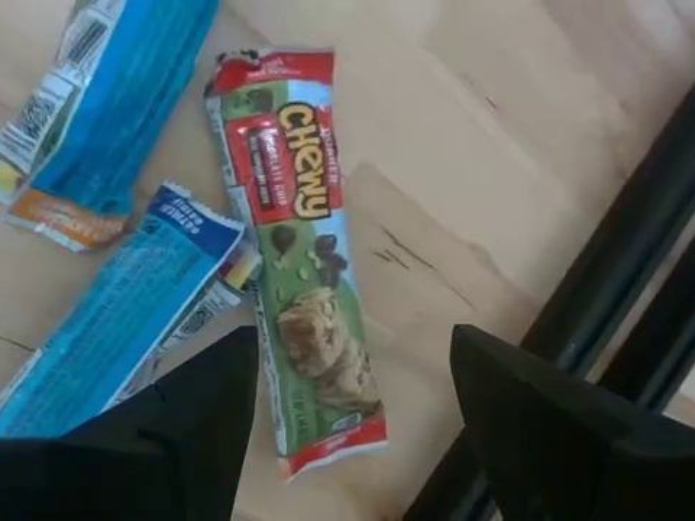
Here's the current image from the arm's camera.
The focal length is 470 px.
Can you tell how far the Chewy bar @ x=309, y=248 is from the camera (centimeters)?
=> 14.7 centimeters
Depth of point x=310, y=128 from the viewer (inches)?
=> 5.6 inches
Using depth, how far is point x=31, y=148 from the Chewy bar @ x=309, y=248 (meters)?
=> 0.080 meters
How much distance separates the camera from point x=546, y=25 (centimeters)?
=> 18.5 centimeters
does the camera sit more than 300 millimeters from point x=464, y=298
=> no
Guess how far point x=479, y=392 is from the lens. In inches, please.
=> 3.7 inches
